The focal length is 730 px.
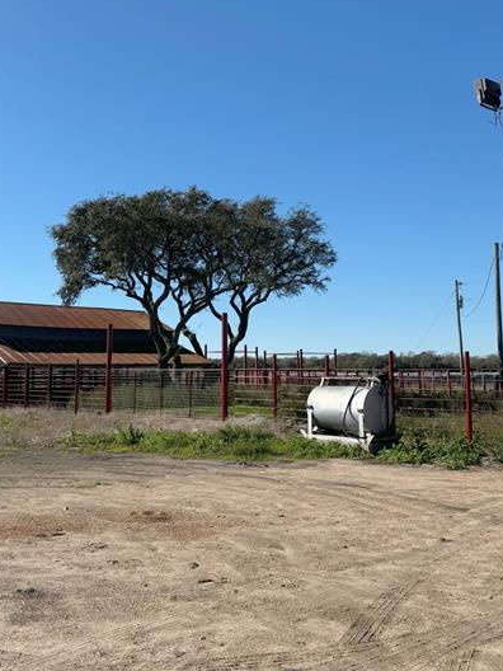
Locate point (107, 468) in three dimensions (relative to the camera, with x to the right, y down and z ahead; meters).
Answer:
(-2.83, 2.59, 14.28)

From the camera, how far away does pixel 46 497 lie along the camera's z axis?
10.6 m

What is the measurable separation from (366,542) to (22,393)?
89.6ft

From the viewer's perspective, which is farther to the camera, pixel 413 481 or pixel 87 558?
pixel 413 481

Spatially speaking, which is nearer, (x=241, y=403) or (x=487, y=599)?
(x=487, y=599)

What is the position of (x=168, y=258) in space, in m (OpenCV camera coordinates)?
(-5.45, -5.02, 47.15)

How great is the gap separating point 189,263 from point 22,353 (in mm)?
12821

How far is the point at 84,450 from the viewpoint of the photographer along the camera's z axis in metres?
17.4

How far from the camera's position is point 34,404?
31626 mm

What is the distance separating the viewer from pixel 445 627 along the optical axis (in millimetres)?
5276

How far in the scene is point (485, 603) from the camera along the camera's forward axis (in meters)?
5.82

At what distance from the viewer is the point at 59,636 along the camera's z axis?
4.98m

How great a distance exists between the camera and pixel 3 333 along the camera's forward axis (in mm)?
50918

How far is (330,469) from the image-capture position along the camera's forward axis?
45.8ft

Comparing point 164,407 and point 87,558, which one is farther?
point 164,407

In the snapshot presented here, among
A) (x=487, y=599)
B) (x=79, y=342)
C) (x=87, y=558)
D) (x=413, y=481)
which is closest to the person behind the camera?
(x=487, y=599)

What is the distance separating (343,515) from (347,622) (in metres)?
4.14

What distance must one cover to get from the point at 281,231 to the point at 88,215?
12869mm

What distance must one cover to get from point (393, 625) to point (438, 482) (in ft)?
23.8

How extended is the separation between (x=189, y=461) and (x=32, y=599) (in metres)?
9.66

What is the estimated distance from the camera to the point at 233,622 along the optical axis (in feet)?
17.4

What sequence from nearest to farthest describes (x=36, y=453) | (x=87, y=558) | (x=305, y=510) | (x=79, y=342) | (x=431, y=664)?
(x=431, y=664)
(x=87, y=558)
(x=305, y=510)
(x=36, y=453)
(x=79, y=342)

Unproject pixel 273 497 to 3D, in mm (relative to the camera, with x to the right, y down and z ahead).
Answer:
(317, 2370, 10853)
